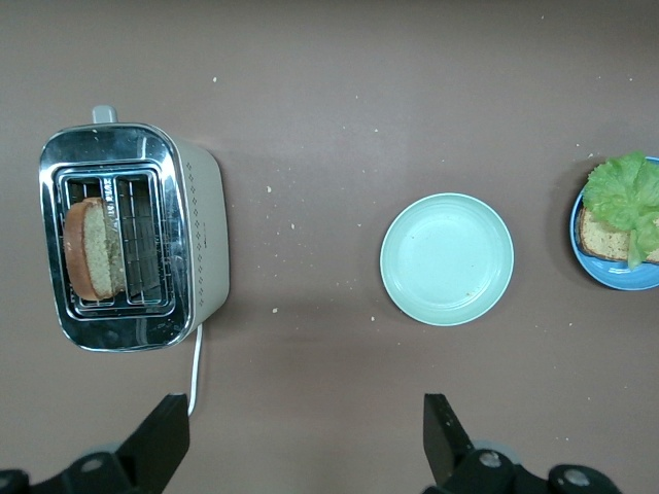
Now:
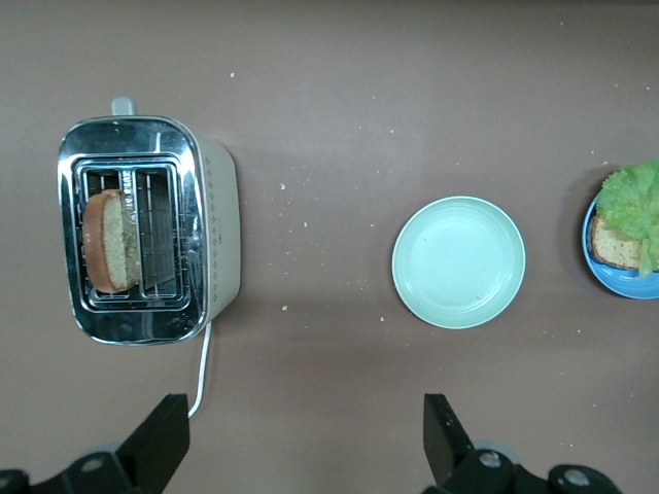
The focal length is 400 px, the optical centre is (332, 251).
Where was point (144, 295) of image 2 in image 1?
[130, 302]
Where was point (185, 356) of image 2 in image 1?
[176, 361]
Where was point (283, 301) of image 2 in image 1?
[273, 303]
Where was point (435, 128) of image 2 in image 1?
[419, 125]
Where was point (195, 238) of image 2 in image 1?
[178, 243]
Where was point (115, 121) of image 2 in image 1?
[94, 130]
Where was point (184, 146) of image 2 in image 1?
[164, 152]
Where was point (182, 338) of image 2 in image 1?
[169, 343]
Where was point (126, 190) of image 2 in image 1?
[107, 198]
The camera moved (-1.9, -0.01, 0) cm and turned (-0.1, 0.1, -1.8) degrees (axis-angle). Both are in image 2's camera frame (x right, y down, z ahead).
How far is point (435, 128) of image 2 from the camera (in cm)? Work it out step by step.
In image 1: (419, 125)
Lens distortion: small
Without the rotation = (419, 125) rotated by (0.1, -0.1, 1.8) degrees = (422, 127)
Disparity in x = 422 − 435 = -13 px
Pixels from centre = 422 − 332 = 90 px
Depth = (focal length × move right − pixels from centre × move ahead) / disparity = (400 × (-1.9) − 90 × 0) / (-13) = (-760 − 0) / (-13) = -760 / (-13) = 58.5 cm
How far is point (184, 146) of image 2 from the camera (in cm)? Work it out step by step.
In image 1: (164, 152)
Lens distortion: small
Without the rotation = (164, 152) rotated by (0.1, -0.1, 1.8) degrees = (166, 146)
Disparity in x = 166 − 184 = -18 px
Pixels from centre = 166 − 332 = -166 px
Depth = (focal length × move right − pixels from centre × move ahead) / disparity = (400 × (-1.9) − (-166) × 0) / (-18) = (-760 − 0) / (-18) = -760 / (-18) = 42.2 cm
